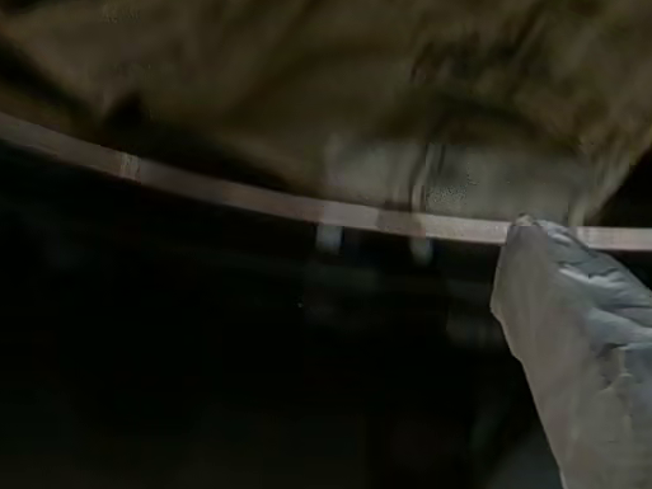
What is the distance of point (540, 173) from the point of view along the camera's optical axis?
224 millimetres

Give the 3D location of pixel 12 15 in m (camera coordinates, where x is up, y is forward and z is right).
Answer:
(0.054, 0.183, -0.072)

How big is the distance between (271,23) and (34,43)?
59mm

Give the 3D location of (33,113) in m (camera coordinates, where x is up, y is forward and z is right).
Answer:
(0.033, 0.198, -0.073)

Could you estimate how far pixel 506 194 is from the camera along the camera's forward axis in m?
0.224

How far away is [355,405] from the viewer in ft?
0.705

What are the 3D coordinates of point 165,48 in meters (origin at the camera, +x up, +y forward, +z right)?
(0.047, 0.194, -0.038)

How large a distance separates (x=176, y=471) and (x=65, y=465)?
28 millimetres

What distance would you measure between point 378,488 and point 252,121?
0.099m

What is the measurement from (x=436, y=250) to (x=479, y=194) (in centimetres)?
1.8

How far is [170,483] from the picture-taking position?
0.654 ft

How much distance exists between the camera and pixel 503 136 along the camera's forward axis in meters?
0.224

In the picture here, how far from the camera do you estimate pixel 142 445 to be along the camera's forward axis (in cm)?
19.9

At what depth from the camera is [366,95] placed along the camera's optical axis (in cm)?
22.3

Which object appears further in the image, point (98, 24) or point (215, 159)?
point (215, 159)

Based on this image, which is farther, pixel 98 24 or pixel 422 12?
pixel 422 12

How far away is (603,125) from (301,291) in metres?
0.083

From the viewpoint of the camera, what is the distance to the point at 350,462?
0.694 ft

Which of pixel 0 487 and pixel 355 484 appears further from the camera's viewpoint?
pixel 355 484

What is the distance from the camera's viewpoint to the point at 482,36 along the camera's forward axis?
222mm

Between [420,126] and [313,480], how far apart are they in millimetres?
95
